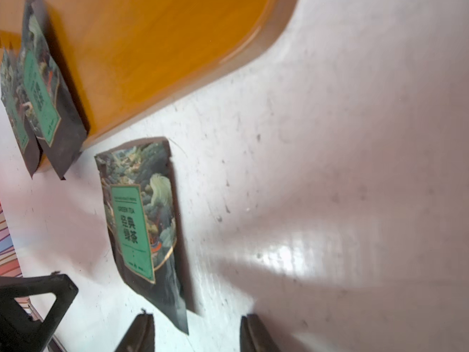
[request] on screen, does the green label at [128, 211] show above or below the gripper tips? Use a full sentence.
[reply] In the frame, the green label at [128, 211] is above the gripper tips.
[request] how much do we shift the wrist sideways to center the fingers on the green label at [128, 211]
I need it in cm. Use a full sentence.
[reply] The off-center distance of the green label at [128, 211] from the gripper centerline is 4.2 centimetres left.
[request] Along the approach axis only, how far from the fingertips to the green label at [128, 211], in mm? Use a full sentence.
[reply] Projected onto the approach axis, the distance from the fingertips to the green label at [128, 211] comes to 55 millimetres.
